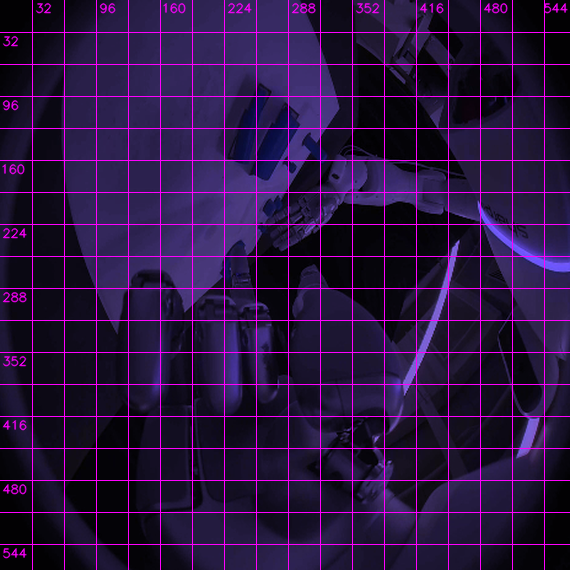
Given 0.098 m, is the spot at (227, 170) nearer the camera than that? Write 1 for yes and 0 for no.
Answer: 0
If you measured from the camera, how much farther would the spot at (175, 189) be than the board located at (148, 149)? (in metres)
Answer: 0.042
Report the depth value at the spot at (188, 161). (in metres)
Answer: 0.100
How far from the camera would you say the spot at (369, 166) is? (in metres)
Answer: 0.385
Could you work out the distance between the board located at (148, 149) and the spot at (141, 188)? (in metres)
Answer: 0.023
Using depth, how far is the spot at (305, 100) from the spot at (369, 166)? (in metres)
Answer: 0.318
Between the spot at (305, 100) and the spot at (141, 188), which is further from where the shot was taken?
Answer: spot at (305, 100)
